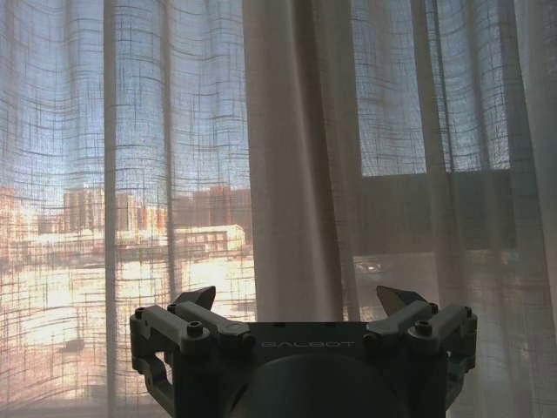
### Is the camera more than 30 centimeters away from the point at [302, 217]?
yes

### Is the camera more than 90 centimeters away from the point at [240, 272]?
no

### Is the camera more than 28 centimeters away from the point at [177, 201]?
yes

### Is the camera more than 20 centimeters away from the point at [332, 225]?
yes

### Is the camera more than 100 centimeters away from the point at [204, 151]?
no

